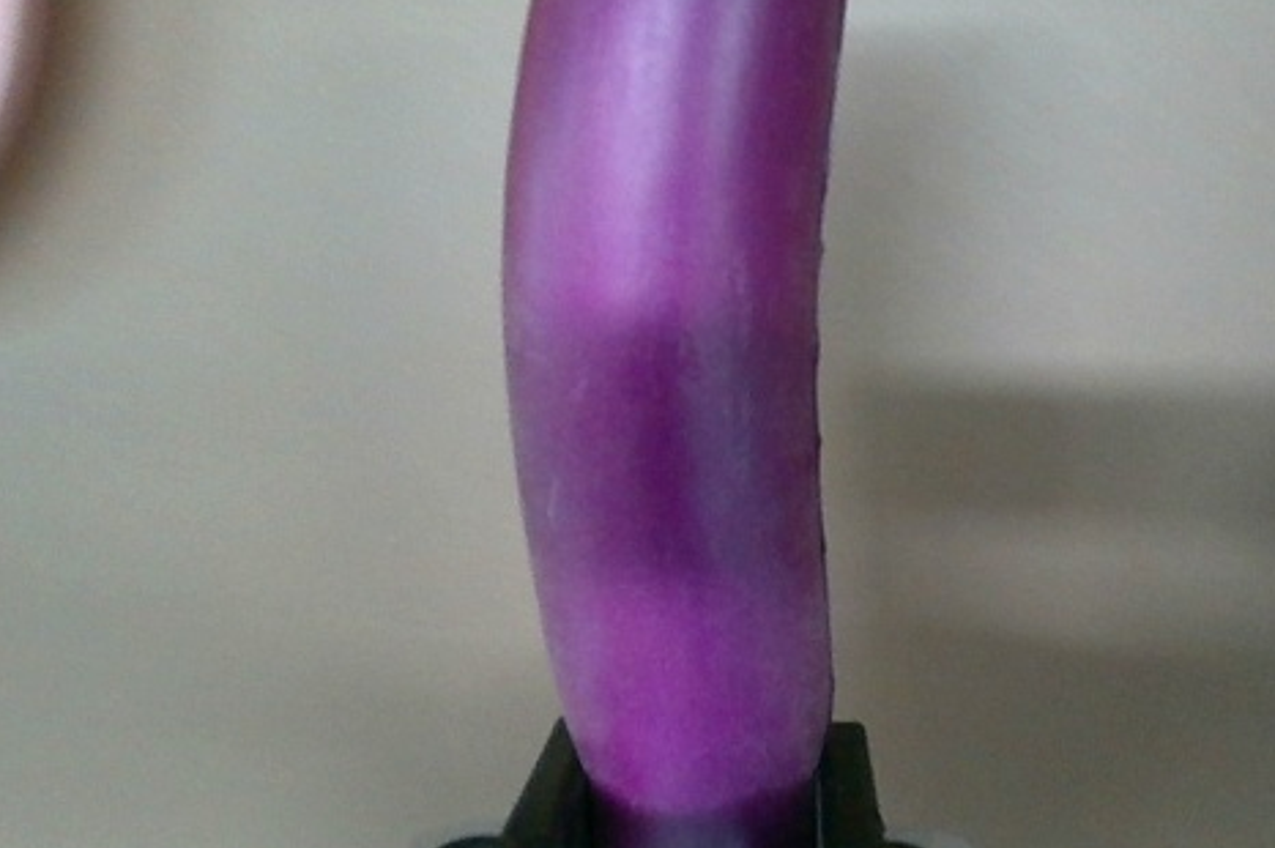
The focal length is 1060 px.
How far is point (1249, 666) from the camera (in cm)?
24.2
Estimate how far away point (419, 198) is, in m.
0.26
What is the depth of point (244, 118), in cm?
26.4
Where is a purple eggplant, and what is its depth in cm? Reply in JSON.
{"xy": [671, 127], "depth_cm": 10.5}
